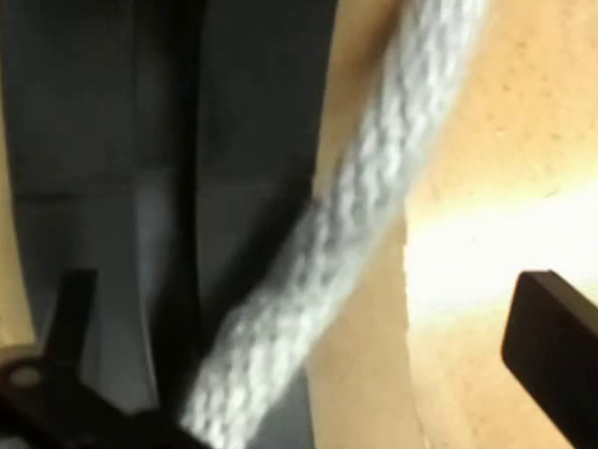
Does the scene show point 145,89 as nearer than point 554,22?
Yes

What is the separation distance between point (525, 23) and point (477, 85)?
0.022 metres

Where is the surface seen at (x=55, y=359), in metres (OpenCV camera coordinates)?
(-0.039, 0.022, 0.116)

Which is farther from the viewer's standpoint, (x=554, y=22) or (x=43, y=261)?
(x=554, y=22)

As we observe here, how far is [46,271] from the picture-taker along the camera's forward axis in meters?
0.164

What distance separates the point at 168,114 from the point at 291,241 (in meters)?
0.038

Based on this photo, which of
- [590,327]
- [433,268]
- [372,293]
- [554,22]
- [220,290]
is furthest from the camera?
[433,268]

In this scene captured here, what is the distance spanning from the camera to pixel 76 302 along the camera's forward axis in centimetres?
13.5

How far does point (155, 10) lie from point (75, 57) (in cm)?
2.0

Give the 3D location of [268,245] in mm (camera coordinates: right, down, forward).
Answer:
(-7, 5, 162)

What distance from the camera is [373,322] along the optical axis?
208 millimetres

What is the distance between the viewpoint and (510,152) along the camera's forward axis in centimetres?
26.9

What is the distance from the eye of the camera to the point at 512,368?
0.161 metres

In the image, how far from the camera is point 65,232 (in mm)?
161

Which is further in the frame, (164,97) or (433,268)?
(433,268)

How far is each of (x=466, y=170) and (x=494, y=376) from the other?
0.316 ft

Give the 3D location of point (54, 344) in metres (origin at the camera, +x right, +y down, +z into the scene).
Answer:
(-0.041, 0.020, 0.120)

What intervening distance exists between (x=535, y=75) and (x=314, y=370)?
0.409 feet

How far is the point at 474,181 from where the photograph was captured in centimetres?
26.9

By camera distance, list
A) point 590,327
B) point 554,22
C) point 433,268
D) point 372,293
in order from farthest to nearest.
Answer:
point 433,268, point 554,22, point 372,293, point 590,327

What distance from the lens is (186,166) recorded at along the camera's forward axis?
0.159 m

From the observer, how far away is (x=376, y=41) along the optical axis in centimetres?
16.4
